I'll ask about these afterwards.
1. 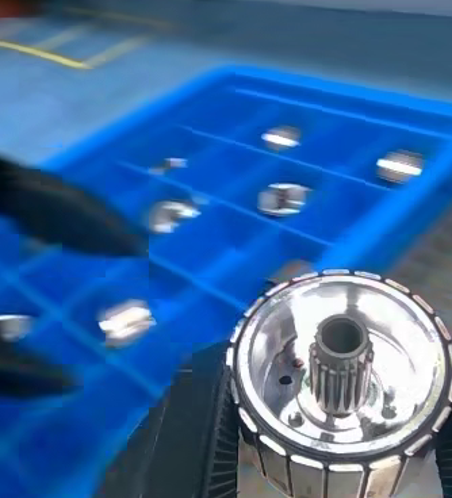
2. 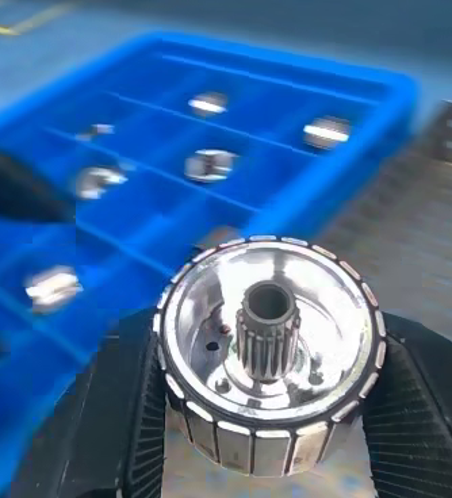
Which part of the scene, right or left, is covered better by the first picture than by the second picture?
left
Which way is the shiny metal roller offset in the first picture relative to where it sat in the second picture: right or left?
right
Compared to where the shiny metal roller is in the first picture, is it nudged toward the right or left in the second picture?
left
